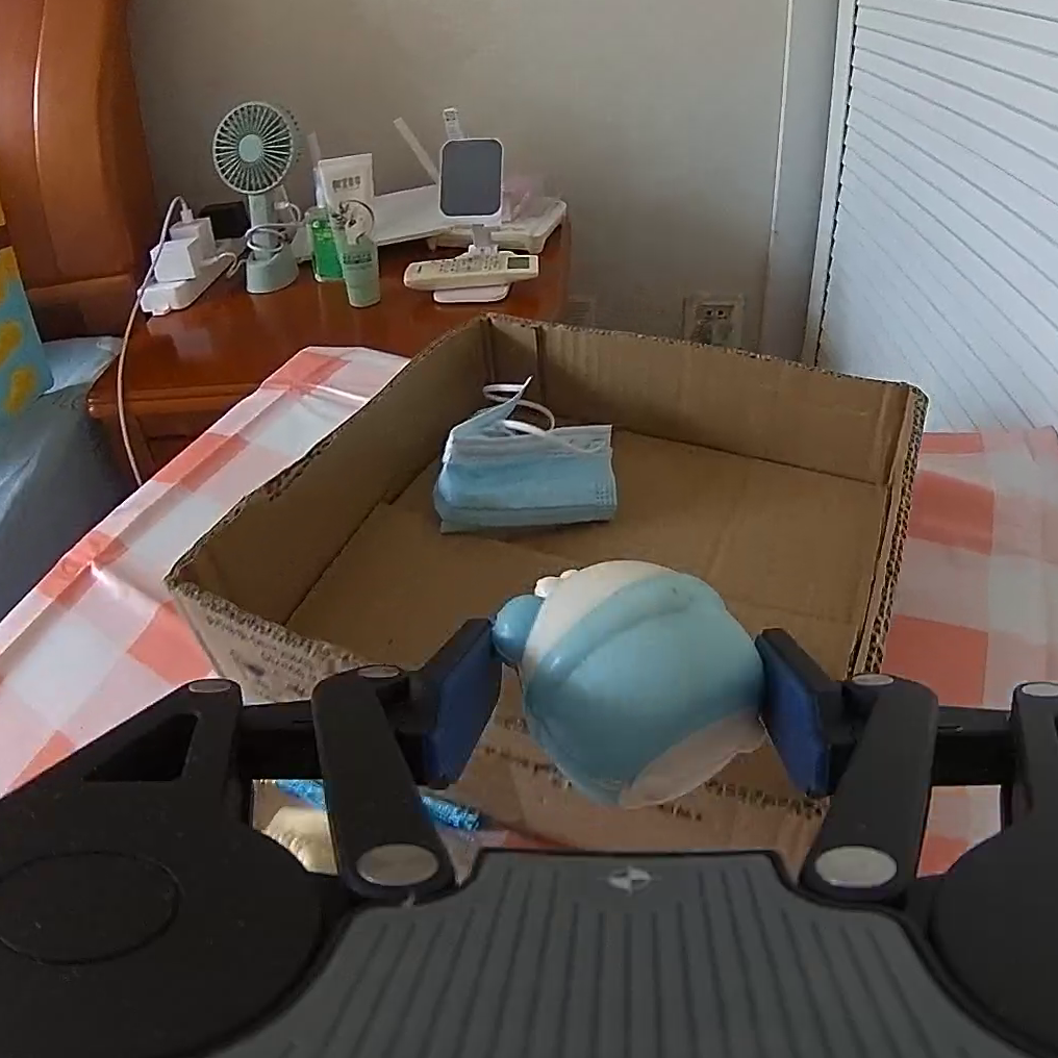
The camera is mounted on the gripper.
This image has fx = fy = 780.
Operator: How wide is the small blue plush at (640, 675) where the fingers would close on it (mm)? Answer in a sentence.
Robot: The small blue plush at (640, 675) measures 39 millimeters across.
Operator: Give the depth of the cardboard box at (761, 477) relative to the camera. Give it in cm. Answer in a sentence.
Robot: Looking through the camera, the cardboard box at (761, 477) is about 41 centimeters away.
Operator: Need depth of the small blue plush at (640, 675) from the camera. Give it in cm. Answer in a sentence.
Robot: The small blue plush at (640, 675) sits 12 centimeters from the camera.
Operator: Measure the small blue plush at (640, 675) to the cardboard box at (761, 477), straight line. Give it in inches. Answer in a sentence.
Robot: Measured point to point, the small blue plush at (640, 675) and the cardboard box at (761, 477) are 12 inches apart.
